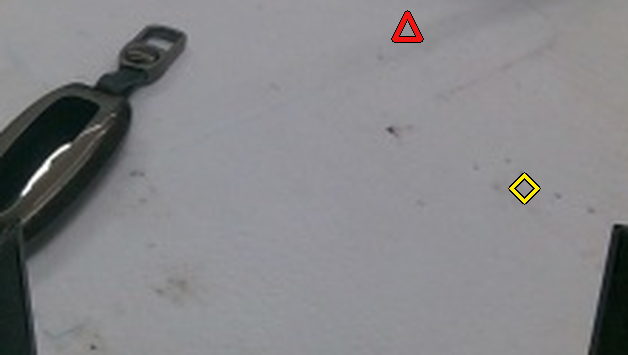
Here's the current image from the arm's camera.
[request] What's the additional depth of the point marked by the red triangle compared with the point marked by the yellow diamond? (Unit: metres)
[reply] 0.082 m
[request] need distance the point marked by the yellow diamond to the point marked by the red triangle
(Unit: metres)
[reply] 0.126 m
